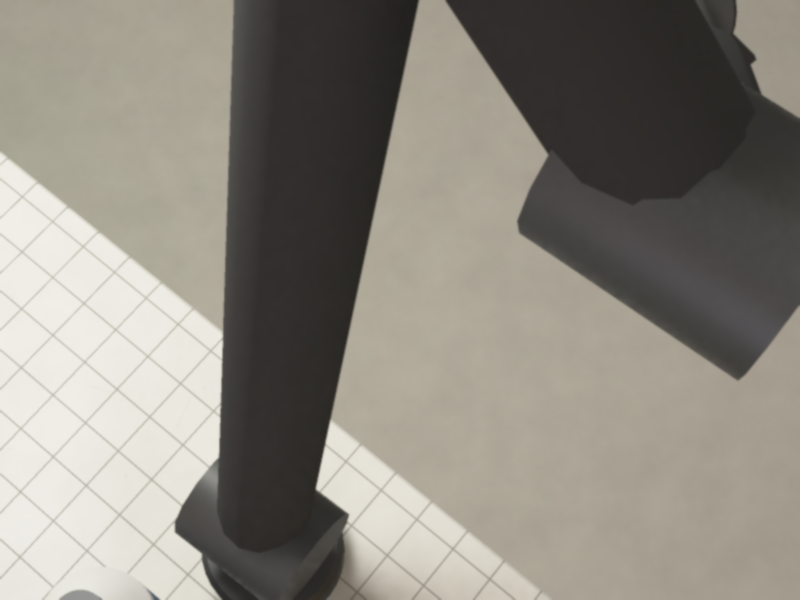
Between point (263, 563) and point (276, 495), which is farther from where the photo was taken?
point (263, 563)

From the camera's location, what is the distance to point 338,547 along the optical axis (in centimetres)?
82.4

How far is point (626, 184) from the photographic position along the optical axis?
1.094 ft

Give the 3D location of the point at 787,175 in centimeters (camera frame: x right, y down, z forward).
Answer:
(10.0, -3.2, 33.1)

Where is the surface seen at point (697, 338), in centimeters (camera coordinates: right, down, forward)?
(8.1, 1.1, 35.0)

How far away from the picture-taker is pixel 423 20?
70.26 inches

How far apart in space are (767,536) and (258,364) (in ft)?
3.790

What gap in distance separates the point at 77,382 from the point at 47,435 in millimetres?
42

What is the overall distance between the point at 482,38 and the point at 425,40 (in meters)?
1.482

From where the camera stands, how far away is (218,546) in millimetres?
731

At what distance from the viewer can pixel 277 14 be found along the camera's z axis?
350mm

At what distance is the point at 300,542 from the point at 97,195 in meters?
1.059

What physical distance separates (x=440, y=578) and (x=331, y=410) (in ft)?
0.953

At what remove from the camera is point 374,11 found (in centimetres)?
34.7

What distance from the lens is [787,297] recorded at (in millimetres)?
327

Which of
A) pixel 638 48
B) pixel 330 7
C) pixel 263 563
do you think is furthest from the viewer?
pixel 263 563

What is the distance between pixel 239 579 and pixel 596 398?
920mm

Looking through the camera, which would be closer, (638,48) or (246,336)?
(638,48)

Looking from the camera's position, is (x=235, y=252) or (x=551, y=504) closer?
(x=235, y=252)

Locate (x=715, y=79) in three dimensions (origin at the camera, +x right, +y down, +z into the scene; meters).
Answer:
(0.080, -0.056, 0.326)

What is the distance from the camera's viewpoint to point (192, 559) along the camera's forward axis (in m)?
0.854

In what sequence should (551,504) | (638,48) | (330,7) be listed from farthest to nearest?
(551,504)
(330,7)
(638,48)

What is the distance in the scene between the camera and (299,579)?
745 mm
